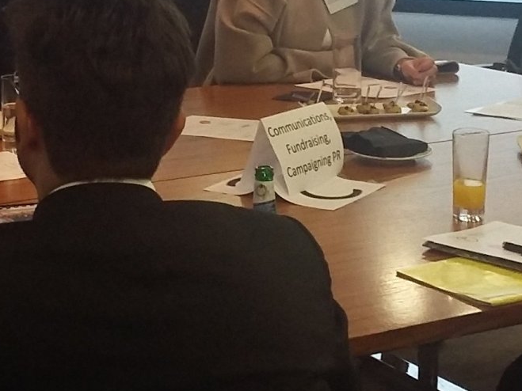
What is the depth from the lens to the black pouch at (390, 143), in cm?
306.8
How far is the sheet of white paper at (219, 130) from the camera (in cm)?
335.2
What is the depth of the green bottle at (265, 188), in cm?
268.2
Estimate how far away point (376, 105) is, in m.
3.512
